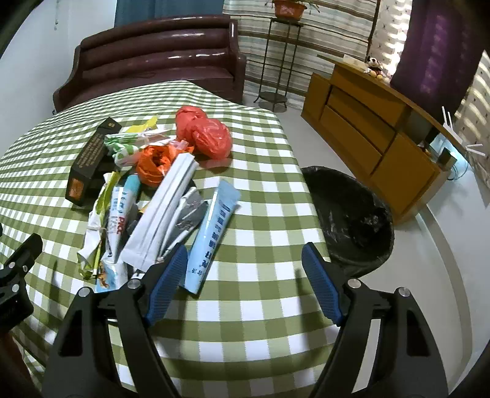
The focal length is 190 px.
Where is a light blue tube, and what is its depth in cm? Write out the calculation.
Pixel: (211, 230)
Opposite edges: (198, 232), (220, 242)
Size in the image = √((220 − 198)² + (242 − 232)²) = 24 px
Actual size ≈ 1.6 cm
Distance = focal length × actual size / size in the image = 190 × 1.6 / 24 = 12.7 cm
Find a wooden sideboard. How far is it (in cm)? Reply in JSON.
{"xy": [374, 135], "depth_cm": 92.4}
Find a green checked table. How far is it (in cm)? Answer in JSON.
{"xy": [263, 196], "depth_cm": 17.6}
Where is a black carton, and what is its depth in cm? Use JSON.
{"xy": [92, 159], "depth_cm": 12.6}
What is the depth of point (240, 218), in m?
0.155
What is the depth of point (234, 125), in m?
0.252
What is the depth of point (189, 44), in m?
1.411
